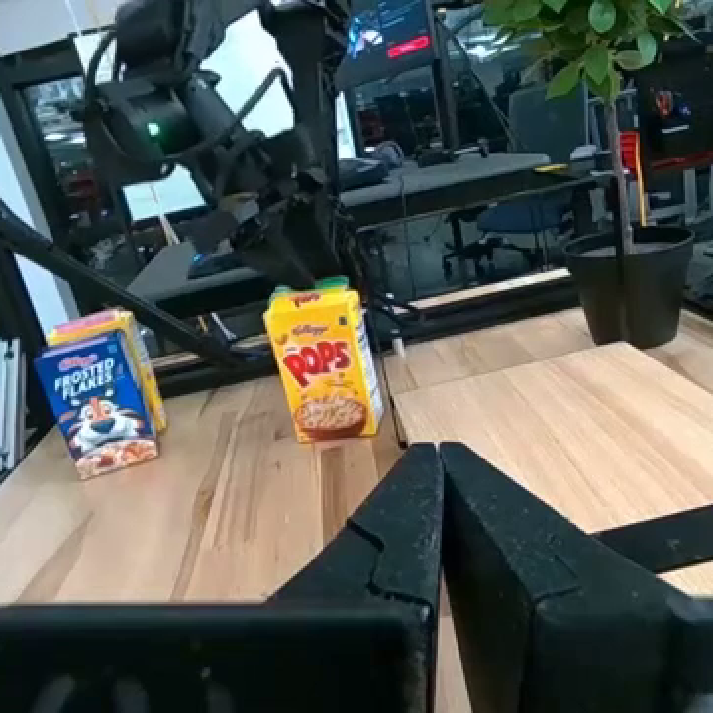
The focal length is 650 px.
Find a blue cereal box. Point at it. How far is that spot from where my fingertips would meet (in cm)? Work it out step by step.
Where the fingertips would meet: at (451, 468), depth ≈ 10.9 cm
Blue cereal box: at (86, 369), depth ≈ 56.7 cm
Forward = object depth − fingertip depth = 56.7 − 10.9 = 45.8 cm
Right of the fingertips ≈ -27.7 cm
Down from the fingertips ≈ -0.8 cm
Total distance = √(forward² + right² + down²) = √(45.8² + (-27.7)² + (-0.8)²) = 53.5 cm
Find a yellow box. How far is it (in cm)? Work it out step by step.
Location: (315, 325)
Edges: (308, 292), (340, 436)
Size in the image = √((340 − 308)² + (436 − 292)²) = 148 px
Physical size ≈ 12.7 cm
Depth = focal length × physical size ÷ size in the image = 650 × 12.7 ÷ 148 = 55.8 cm
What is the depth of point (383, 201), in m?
1.098
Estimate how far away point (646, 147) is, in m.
2.550
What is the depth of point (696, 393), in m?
0.433
